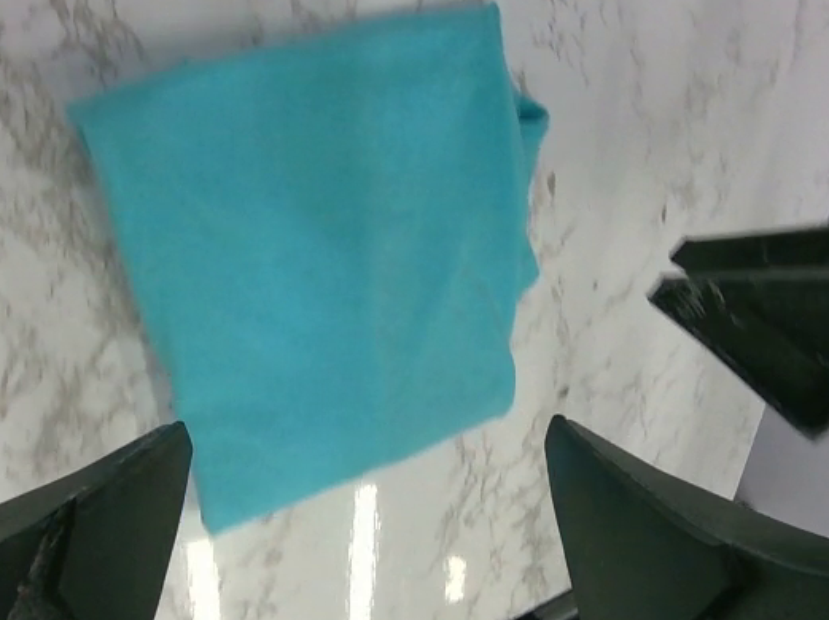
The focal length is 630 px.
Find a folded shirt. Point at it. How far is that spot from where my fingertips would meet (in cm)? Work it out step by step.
Where the fingertips would meet: pixel (364, 431), depth ≈ 14.9 cm
Folded shirt: pixel (314, 240), depth ≈ 27.8 cm
Forward = object depth - fingertip depth = 27.8 - 14.9 = 12.9 cm
Right of the fingertips ≈ -2.4 cm
Down from the fingertips ≈ -6.9 cm
Distance = √(forward² + right² + down²) = √(12.9² + (-2.4)² + (-6.9)²) = 14.8 cm
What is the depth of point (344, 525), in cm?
39.8
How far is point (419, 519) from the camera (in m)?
0.436
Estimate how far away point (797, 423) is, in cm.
23.6
